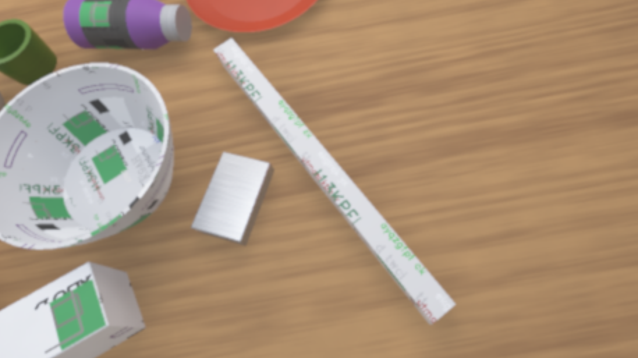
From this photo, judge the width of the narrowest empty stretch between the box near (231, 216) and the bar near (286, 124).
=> ~1.9cm
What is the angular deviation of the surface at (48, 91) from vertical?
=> ~17 deg
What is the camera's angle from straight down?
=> ~23 deg
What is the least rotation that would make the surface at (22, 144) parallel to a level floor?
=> ~68 deg
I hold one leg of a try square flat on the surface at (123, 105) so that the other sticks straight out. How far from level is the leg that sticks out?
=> ~25 deg
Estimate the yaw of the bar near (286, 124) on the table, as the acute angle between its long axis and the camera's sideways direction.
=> ~54 deg
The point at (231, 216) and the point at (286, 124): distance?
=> ~7.9cm
